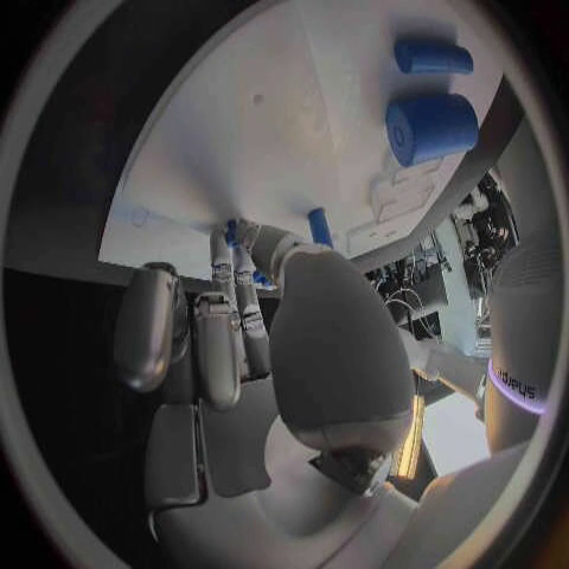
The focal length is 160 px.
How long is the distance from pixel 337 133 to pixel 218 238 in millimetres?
109

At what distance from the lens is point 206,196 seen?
100mm

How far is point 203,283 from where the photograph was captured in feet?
0.95

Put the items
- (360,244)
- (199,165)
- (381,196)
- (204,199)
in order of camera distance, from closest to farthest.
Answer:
(199,165)
(204,199)
(381,196)
(360,244)

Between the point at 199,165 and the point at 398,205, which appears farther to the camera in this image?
the point at 398,205

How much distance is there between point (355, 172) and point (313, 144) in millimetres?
49

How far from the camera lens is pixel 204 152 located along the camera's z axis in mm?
71

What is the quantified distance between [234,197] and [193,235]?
0.06 m

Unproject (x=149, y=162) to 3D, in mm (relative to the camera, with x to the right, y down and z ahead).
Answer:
(-73, -54, 61)

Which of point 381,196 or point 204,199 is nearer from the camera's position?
point 204,199

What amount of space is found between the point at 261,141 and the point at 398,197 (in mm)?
136

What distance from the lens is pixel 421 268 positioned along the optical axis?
1.19 metres

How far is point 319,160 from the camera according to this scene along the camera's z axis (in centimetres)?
9.7

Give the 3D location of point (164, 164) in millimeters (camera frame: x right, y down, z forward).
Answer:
(-66, -54, 66)

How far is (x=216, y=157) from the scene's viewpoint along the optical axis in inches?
3.02

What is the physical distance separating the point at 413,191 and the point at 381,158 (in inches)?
2.26

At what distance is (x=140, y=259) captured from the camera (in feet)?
0.45

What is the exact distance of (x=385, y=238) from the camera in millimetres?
278

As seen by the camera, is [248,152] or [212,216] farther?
[212,216]

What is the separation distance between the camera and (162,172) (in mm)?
70

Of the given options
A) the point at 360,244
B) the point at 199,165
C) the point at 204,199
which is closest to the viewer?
the point at 199,165

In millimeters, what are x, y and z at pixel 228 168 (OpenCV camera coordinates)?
(-33, -57, 87)
